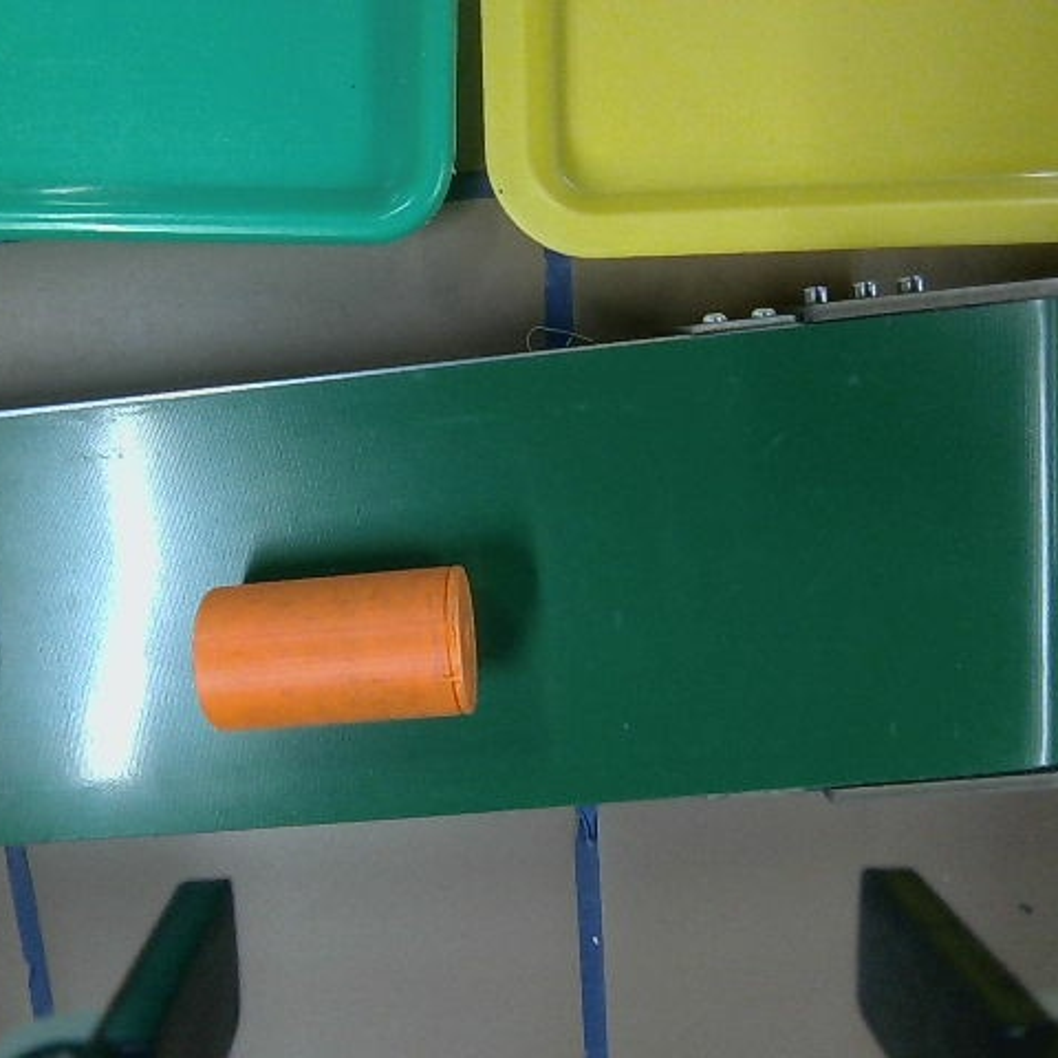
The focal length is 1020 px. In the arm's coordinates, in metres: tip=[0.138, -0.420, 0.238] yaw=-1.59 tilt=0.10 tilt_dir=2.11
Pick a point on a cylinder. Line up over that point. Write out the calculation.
Cylinder: pixel (360, 649)
Spot straight below the gripper: (546, 631)
Error right in the picture ≈ -0.054 m
Error up in the picture ≈ 0.004 m
Picture right, in the arm's axes = (cos(yaw), sin(yaw)) = (cos(-1.59), sin(-1.59)) = (-0.019, -1.000)
Picture up, in the arm's axes = (-sin(yaw), cos(yaw)) = (1.000, -0.019)
Move = error right × picture right + error up × picture up = -0.054 × (-0.019, -1.000) + 0.004 × (1.000, -0.019) = (0.005, 0.054) m
New position = tip + move = (0.138, -0.420) + (0.005, 0.054) = (0.143, -0.366) m
Distance to move = √(0.005² + 0.054²) = 0.054 m
Already lined up (within 0.02 m)? 0.054 ≥ 0.02, so no
